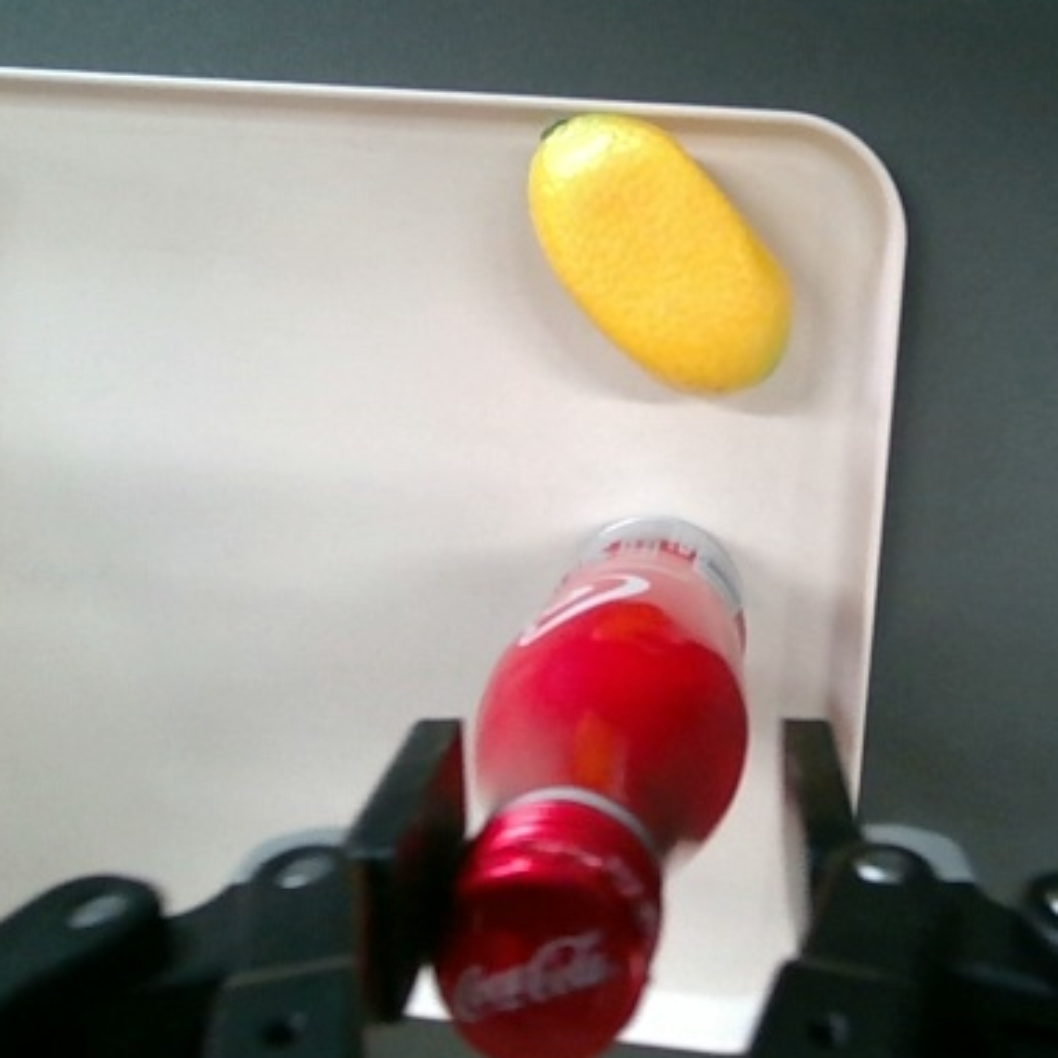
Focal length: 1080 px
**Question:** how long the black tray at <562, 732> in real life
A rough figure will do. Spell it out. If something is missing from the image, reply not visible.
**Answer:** not visible

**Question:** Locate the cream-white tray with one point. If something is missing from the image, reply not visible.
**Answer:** <190, 432>

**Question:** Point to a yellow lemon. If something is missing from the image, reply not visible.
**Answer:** <658, 254>

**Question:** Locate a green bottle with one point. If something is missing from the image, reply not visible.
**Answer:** not visible

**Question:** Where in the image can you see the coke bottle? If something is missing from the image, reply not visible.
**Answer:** <608, 739>

